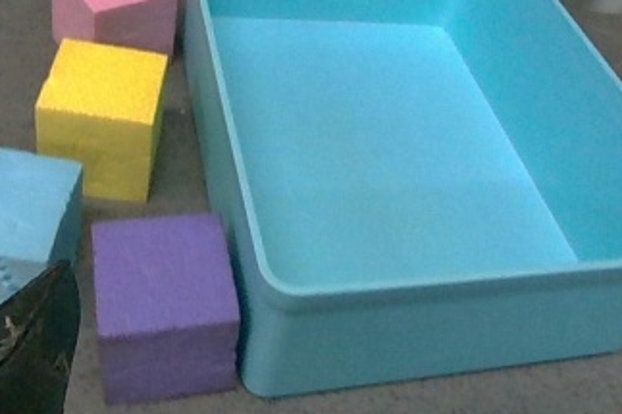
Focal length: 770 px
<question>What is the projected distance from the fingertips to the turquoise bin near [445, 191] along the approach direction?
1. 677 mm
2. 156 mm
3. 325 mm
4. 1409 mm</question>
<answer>3.</answer>
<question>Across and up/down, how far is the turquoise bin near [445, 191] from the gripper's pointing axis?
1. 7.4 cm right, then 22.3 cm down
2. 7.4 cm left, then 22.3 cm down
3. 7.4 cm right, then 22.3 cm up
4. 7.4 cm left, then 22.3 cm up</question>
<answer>1.</answer>
